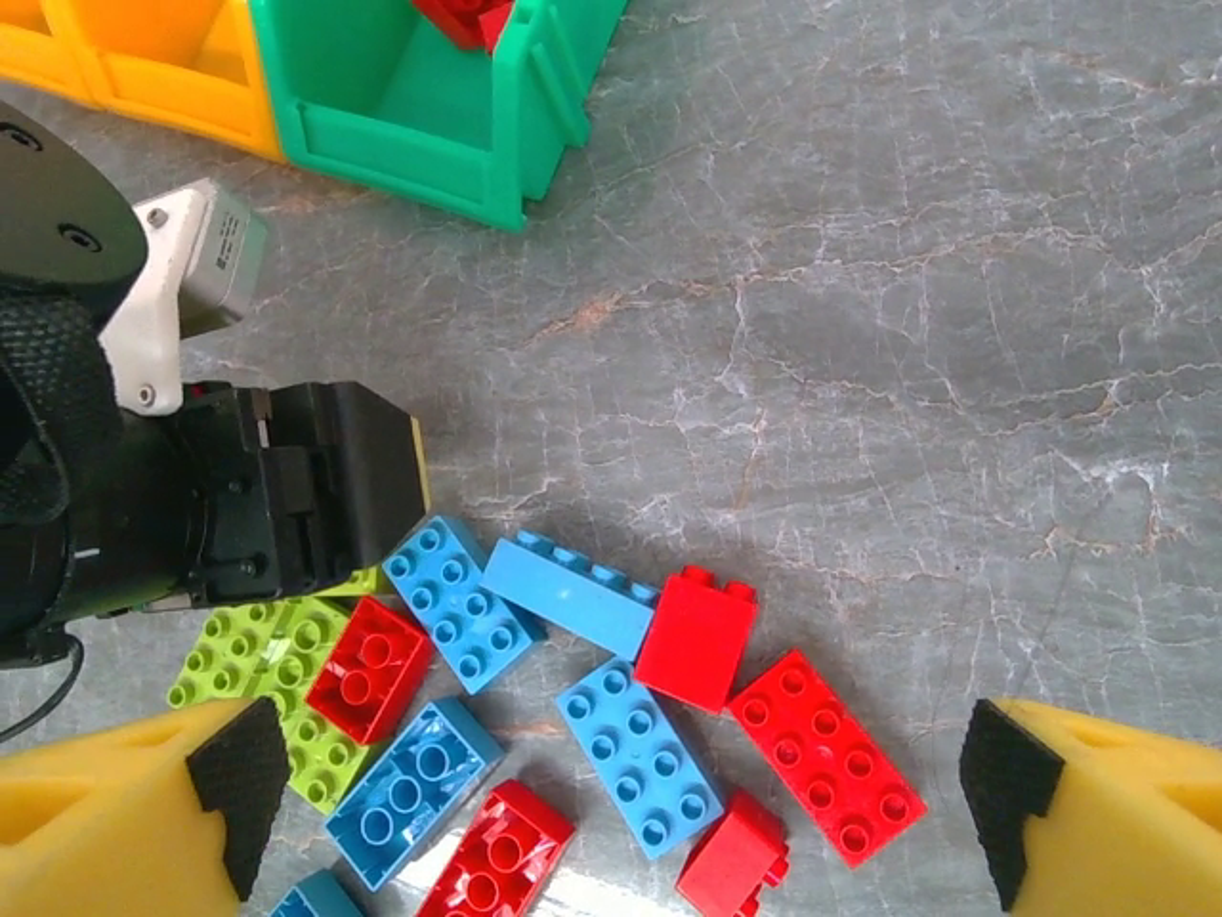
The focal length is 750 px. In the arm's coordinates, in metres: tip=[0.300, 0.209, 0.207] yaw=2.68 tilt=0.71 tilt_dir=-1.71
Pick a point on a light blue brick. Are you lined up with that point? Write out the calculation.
Light blue brick: pixel (575, 593)
Where the gripper would land if it went straight down: (748, 657)
Offset right in the image: about -0.059 m
Offset up in the image: about 0.022 m
Image right, in the arm's axes = (cos(yaw), sin(yaw)) = (cos(2.68), sin(2.68)) = (-0.895, 0.445)
Image up, in the arm's axes = (-sin(yaw), cos(yaw)) = (-0.445, -0.895)
Move = offset right * image right + offset up * image up = -0.059 * (-0.895, 0.445) + 0.022 * (-0.445, -0.895) = (0.043, -0.046) m
New position = tip + move = (0.300, 0.209) + (0.043, -0.046) = (0.343, 0.163) m
Distance to move = sqrt(0.043^2 + (-0.046)^2) = 0.063 m
Lined up (within 0.02 m)? 0.063 >= 0.02, so no
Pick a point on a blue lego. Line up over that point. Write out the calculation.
Blue lego: pixel (663, 793)
Where the gripper would land if it went straight down: (748, 657)
Offset right in the image: about -0.032 m
Offset up in the image: about -0.046 m
Image right, in the arm's axes = (cos(yaw), sin(yaw)) = (cos(2.68), sin(2.68)) = (-0.895, 0.445)
Image up, in the arm's axes = (-sin(yaw), cos(yaw)) = (-0.445, -0.895)
Move = offset right * image right + offset up * image up = -0.032 * (-0.895, 0.445) + (-0.046) * (-0.445, -0.895) = (0.049, 0.027) m
New position = tip + move = (0.300, 0.209) + (0.049, 0.027) = (0.349, 0.236) m
Distance to move = sqrt(0.049^2 + 0.027^2) = 0.056 m
Lined up to begin with (within 0.02 m)? 0.056 >= 0.02, so no
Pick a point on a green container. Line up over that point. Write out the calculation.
Green container: pixel (422, 86)
Where the gripper would land if it went straight down: (748, 657)
Offset right in the image: about -0.145 m
Offset up in the image: about 0.260 m
Image right, in the arm's axes = (cos(yaw), sin(yaw)) = (cos(2.68), sin(2.68)) = (-0.895, 0.445)
Image up, in the arm's axes = (-sin(yaw), cos(yaw)) = (-0.445, -0.895)
Move = offset right * image right + offset up * image up = -0.145 * (-0.895, 0.445) + 0.260 * (-0.445, -0.895) = (0.014, -0.297) m
New position = tip + move = (0.300, 0.209) + (0.014, -0.297) = (0.314, -0.088) m
Distance to move = sqrt(0.014^2 + (-0.297)^2) = 0.297 m
Lined up to begin with (within 0.02 m)? 0.297 >= 0.02, so no
